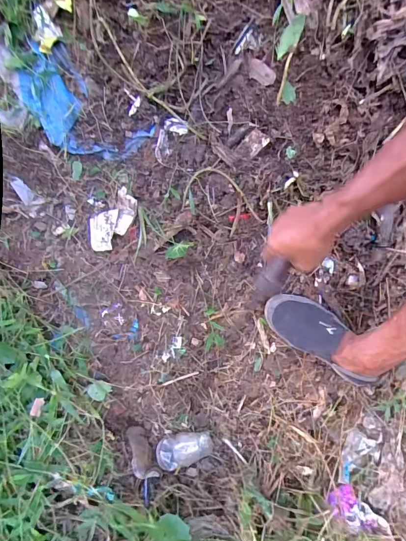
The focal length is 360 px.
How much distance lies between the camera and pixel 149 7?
2.476 feet

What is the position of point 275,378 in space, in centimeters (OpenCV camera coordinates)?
(15.8, 23.7, 78.2)

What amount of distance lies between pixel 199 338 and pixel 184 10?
724 millimetres

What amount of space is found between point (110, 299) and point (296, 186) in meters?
0.49

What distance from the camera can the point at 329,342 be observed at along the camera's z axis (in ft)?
2.39

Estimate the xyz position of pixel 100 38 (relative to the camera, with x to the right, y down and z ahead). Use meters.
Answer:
(-0.234, -0.526, 0.803)

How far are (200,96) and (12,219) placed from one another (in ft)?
1.72

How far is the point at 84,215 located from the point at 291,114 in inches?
20.92

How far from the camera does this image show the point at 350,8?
74.4cm

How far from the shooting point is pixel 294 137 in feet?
2.65

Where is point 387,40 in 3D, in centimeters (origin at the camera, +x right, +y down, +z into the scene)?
(38.1, -47.7, 73.4)

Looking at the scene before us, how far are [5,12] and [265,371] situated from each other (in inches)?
39.34

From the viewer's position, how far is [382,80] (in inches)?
29.14

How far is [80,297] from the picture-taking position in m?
0.82

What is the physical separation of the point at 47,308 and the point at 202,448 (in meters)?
0.49

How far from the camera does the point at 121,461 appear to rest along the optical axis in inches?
32.93

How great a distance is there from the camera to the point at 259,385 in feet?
2.63

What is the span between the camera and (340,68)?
0.77 metres
